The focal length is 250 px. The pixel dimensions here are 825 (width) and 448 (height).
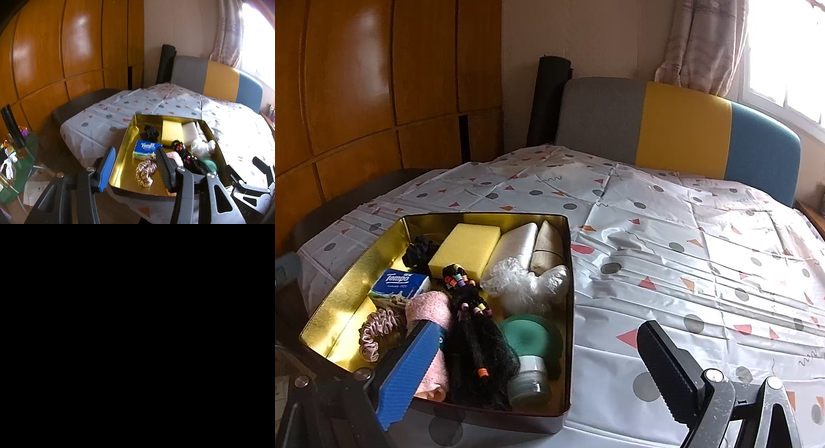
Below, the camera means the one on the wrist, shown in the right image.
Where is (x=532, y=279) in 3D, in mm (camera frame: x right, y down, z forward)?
(-18, 56, 242)

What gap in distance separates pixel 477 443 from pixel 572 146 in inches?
42.59

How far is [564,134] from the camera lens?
1078 mm

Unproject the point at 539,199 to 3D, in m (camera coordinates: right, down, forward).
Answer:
(-0.023, -0.052, 0.528)

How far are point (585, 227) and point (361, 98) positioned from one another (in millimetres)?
930

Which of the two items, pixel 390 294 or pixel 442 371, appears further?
pixel 390 294

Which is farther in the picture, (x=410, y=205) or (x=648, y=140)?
(x=648, y=140)

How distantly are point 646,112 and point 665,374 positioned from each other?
1.03 meters

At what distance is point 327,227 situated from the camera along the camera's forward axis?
434 mm

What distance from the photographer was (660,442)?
130 millimetres

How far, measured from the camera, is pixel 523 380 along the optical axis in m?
0.16

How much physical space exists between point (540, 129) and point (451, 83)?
0.52 metres

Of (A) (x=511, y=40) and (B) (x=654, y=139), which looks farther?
(A) (x=511, y=40)

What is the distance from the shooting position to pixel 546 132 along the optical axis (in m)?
1.17

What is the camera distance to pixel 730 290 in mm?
302

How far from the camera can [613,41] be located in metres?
1.00

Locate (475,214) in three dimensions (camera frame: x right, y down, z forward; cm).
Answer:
(-11.3, -1.5, 36.4)

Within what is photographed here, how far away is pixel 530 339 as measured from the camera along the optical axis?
7.58 inches

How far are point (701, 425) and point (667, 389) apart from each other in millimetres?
32

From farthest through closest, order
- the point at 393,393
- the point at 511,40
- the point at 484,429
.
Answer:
the point at 511,40 > the point at 484,429 > the point at 393,393

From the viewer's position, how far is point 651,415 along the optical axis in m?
0.15

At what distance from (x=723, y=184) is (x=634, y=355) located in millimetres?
785

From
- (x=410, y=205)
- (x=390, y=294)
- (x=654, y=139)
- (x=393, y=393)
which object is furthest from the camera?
(x=654, y=139)
